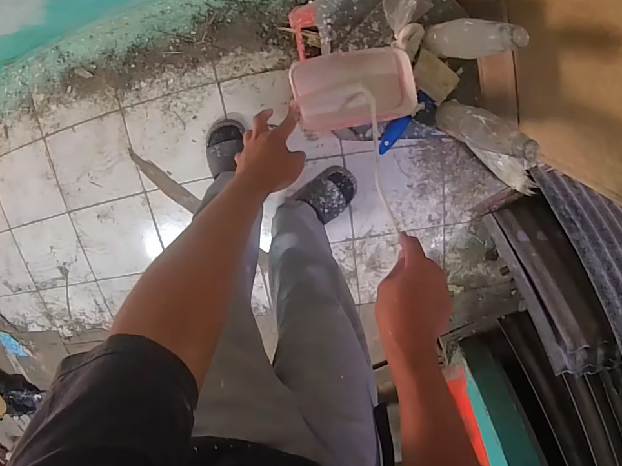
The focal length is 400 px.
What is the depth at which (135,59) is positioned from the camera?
977 mm

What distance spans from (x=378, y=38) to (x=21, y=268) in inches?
56.34

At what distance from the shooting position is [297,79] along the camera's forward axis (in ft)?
1.90

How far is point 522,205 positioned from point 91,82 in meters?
1.42

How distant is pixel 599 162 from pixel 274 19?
0.84 meters

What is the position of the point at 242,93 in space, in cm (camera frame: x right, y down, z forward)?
(-18.2, -38.8, 103.6)

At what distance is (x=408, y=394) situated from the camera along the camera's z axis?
1.214 ft

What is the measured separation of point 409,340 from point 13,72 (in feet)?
4.32

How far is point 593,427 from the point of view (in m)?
0.75

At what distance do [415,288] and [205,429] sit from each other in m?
0.31

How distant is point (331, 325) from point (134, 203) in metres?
0.78

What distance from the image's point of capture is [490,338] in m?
1.36

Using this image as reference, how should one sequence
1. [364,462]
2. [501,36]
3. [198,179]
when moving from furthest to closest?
[198,179] > [364,462] > [501,36]

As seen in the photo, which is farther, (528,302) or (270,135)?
(528,302)

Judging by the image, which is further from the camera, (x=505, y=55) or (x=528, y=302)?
(x=528, y=302)

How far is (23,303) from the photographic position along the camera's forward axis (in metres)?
1.28

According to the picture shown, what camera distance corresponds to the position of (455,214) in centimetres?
122.9

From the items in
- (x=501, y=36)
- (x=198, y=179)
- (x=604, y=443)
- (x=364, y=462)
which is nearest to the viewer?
(x=501, y=36)

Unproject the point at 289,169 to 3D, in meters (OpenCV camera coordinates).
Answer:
(-0.027, -0.082, 0.508)

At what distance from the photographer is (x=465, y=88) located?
62.7 centimetres

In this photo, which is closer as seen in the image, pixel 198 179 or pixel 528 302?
pixel 528 302

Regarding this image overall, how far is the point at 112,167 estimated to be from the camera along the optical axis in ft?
3.62

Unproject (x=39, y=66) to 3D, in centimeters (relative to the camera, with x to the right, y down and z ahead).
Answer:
(-81.7, -54.1, 93.9)
